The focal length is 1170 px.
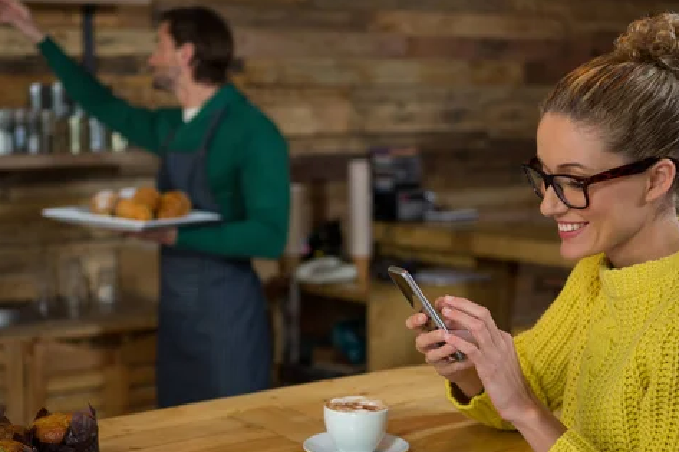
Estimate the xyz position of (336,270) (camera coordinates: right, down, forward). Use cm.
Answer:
(-1, 17, 453)

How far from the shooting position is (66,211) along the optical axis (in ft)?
12.2

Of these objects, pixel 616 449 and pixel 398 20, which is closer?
pixel 616 449

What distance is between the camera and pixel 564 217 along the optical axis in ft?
6.15

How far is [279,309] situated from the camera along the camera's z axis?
15.7 feet

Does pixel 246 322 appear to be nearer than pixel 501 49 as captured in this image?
Yes

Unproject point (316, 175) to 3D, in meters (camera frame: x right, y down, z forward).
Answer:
(-0.10, -0.22, 5.04)

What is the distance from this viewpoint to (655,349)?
1.72 m

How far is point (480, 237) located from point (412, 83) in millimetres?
928

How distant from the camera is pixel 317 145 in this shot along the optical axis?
5.03 meters

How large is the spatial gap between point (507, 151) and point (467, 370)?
3616 mm

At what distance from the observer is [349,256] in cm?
493

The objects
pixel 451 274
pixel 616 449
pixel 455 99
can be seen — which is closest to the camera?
pixel 616 449

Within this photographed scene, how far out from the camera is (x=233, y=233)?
3.64 metres

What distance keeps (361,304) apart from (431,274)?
0.53 m

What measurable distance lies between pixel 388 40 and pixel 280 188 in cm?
168

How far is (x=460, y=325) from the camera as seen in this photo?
74.8 inches

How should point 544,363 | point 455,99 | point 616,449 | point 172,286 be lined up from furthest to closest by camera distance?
point 455,99, point 172,286, point 544,363, point 616,449

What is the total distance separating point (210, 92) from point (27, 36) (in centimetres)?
68

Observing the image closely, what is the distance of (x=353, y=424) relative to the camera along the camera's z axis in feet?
6.23

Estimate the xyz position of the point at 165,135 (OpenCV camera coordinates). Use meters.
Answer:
(-0.61, -0.32, 4.11)

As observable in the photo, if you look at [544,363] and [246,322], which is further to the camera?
[246,322]

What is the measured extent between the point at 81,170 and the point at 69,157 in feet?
0.98
